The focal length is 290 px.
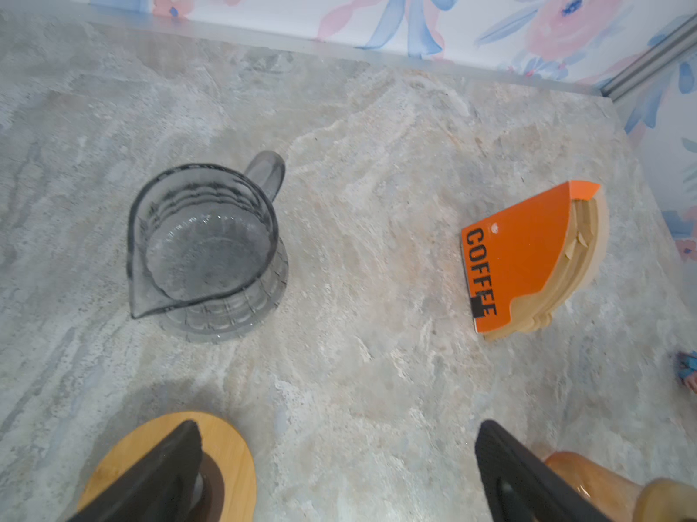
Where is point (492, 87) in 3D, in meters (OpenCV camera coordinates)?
(0.218, -0.246, 0.454)

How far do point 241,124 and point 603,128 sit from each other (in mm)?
613

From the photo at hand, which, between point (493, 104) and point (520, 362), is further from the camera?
point (493, 104)

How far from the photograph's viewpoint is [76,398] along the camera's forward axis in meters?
0.19

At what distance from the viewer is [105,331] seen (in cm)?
21.0

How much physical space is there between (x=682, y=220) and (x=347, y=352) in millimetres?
681

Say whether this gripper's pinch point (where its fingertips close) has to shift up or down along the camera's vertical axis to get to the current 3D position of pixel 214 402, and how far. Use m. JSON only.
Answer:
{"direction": "down", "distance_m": 0.049}

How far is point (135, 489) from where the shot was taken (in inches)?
2.50

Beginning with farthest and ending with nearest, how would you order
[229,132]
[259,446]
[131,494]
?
[229,132] → [259,446] → [131,494]

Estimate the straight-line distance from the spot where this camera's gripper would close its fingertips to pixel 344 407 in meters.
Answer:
0.17

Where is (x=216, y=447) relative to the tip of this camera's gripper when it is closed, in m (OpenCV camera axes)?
(-0.085, 0.064, 0.098)

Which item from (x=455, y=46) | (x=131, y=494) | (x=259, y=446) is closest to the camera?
(x=131, y=494)

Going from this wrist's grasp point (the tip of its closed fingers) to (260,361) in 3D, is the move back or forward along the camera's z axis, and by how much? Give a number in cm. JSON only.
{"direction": "forward", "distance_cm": 14.7}

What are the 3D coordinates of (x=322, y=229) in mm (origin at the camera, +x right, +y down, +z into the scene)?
(-27, -29, 293)

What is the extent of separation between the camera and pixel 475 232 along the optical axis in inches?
12.88

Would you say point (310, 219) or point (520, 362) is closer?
point (310, 219)

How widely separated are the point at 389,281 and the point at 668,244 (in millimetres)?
532

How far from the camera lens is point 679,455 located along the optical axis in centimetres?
37.5

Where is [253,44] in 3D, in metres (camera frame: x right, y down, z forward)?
(-0.106, -0.226, 0.329)

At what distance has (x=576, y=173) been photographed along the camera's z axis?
0.47 meters

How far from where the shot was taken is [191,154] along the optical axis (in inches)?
10.57

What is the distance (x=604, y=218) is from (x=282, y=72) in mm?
353

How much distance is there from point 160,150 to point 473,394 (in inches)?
14.58

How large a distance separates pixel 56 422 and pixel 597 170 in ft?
2.34

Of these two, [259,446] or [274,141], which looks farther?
[274,141]

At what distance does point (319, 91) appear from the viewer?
339 mm

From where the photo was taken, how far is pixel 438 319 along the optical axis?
310 millimetres
